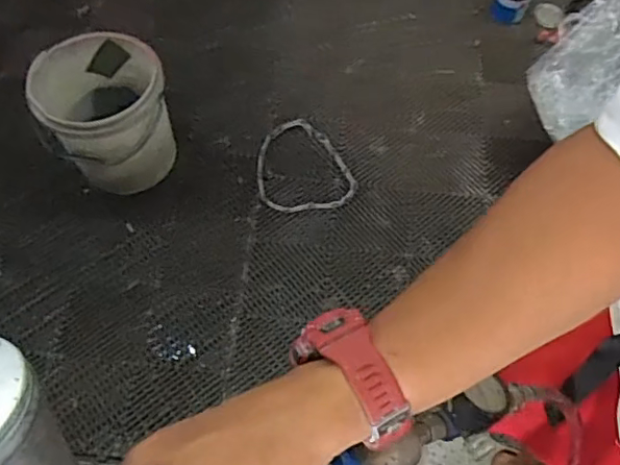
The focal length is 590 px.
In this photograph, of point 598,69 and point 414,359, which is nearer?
point 414,359

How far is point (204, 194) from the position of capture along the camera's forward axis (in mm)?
1579

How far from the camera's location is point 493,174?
162.3 cm

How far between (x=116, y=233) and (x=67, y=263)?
13.9 cm

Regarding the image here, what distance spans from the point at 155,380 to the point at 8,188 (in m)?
0.647

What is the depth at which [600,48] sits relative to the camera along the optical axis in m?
1.324

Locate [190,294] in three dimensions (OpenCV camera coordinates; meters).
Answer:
(-0.291, 0.150, 1.442)

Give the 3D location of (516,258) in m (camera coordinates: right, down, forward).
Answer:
(0.108, 0.013, 0.308)

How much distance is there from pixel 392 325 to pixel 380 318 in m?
0.010

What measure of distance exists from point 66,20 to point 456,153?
126.6 cm

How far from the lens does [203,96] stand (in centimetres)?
168.7

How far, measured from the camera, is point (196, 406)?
1.332m

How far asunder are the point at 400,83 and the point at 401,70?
5.7 centimetres

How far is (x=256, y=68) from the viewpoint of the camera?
1.773 meters

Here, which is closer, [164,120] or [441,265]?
[441,265]

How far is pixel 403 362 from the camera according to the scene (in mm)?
303

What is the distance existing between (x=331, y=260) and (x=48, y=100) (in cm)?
84.1

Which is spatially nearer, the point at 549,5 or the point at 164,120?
the point at 164,120

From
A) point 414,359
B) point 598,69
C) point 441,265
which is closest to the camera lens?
point 414,359

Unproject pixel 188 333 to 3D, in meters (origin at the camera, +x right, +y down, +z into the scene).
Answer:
(-0.286, 0.236, 1.395)

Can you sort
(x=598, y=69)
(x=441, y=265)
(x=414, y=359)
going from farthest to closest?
(x=598, y=69) > (x=441, y=265) > (x=414, y=359)

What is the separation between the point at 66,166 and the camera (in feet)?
5.183

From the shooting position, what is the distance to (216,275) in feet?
4.811
